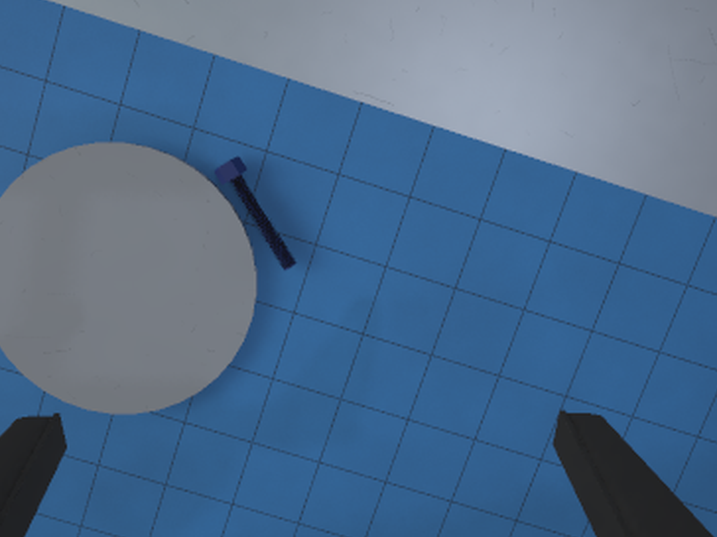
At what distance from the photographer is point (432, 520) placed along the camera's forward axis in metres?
0.260

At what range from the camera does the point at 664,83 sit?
0.751 ft

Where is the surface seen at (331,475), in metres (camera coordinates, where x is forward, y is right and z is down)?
(0.254, -0.011, 0.082)

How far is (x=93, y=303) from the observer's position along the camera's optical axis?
22.9 cm

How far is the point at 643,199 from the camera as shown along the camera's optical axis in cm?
23.7

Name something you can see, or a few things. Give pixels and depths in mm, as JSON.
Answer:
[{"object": "bolt", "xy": [253, 209], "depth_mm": 223}, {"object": "coaster", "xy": [117, 278], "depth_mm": 228}]

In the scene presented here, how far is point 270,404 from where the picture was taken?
0.807ft

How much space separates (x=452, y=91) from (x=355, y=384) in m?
0.116

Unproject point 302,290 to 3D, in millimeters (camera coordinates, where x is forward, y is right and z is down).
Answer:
(237, -21, 8)

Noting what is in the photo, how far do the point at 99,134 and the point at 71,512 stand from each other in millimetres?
151

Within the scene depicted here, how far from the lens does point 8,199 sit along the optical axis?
219 millimetres

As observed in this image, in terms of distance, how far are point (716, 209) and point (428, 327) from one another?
11.5 cm

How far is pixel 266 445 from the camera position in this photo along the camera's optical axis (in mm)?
250

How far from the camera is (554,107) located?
0.228 metres
